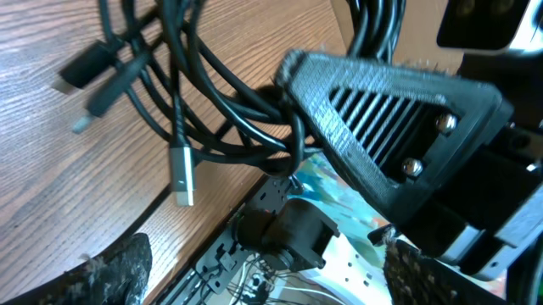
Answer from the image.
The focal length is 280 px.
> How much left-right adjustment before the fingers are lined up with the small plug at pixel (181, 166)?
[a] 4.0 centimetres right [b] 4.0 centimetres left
[b]
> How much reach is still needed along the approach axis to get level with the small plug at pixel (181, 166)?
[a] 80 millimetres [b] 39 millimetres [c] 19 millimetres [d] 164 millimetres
[b]
